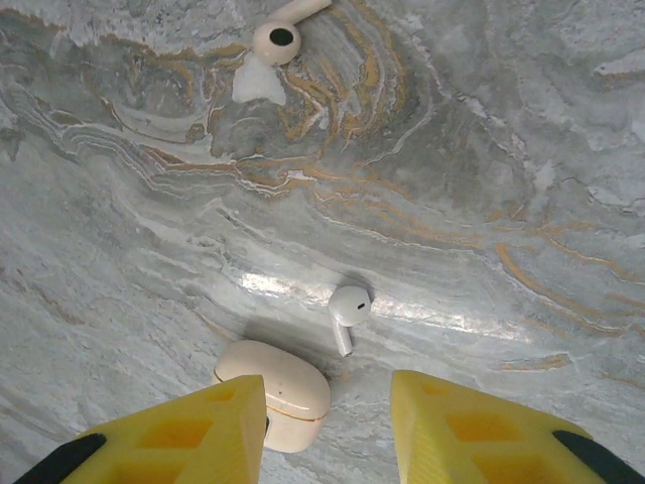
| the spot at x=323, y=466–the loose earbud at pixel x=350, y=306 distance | 0.10 m |
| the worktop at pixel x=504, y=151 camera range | 0.13 m |
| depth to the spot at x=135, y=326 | 0.20 m |
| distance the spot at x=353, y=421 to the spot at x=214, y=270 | 0.10 m |
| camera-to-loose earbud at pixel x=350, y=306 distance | 0.16 m |
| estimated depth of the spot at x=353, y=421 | 0.18 m |
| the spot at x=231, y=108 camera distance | 0.15 m |
